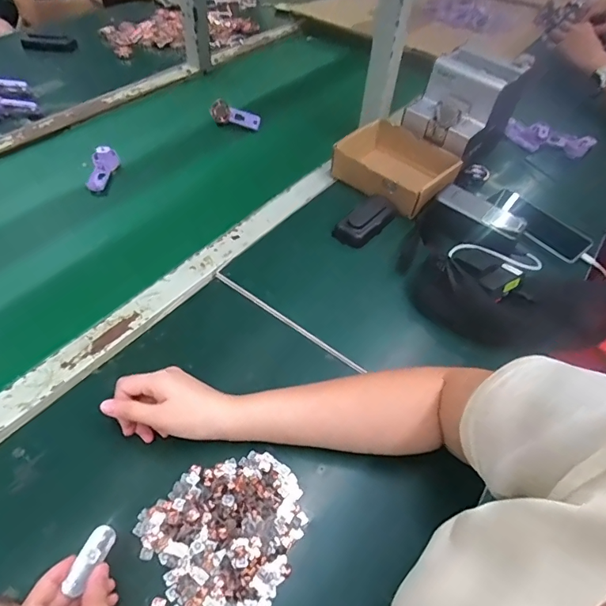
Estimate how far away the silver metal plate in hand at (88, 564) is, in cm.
35.6
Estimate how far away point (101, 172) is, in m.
0.719
